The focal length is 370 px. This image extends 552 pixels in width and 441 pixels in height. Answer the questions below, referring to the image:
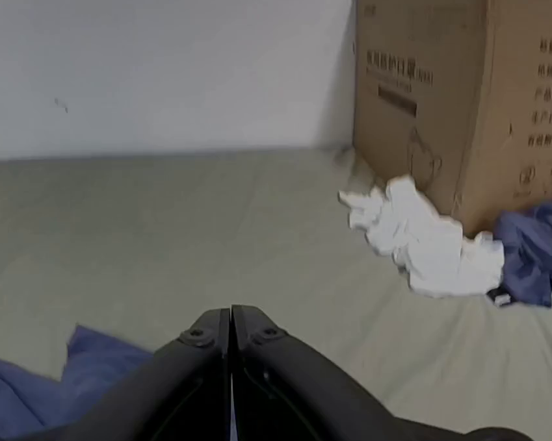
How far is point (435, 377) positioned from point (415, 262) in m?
0.202

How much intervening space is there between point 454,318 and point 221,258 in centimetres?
37.6

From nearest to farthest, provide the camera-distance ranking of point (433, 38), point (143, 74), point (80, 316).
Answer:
point (80, 316) < point (433, 38) < point (143, 74)

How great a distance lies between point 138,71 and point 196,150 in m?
0.297

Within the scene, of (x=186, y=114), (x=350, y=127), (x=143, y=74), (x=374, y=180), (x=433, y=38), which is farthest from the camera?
(x=350, y=127)

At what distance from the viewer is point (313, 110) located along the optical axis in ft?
3.586

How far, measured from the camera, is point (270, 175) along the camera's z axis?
91.8cm

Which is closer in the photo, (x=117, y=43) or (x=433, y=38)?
(x=433, y=38)

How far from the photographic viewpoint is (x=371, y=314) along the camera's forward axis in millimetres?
503

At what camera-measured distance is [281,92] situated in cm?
105.1

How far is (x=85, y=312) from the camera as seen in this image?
0.476 meters

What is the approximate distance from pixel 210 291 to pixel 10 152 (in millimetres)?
984

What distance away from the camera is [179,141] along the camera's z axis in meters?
1.084

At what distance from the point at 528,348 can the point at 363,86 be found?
806 mm

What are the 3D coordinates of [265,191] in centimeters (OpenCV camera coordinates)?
(-2.3, -6.6, 83.9)

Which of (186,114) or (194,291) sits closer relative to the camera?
(194,291)

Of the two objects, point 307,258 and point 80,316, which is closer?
point 80,316

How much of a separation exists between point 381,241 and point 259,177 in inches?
14.90

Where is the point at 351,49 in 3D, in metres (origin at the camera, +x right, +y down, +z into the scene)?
(0.236, -0.501, 1.008)

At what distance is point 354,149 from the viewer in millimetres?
1100

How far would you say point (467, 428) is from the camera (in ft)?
1.103

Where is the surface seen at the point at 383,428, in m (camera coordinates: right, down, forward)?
(0.020, 0.039, 0.061)

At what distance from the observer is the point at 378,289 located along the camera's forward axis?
548 millimetres
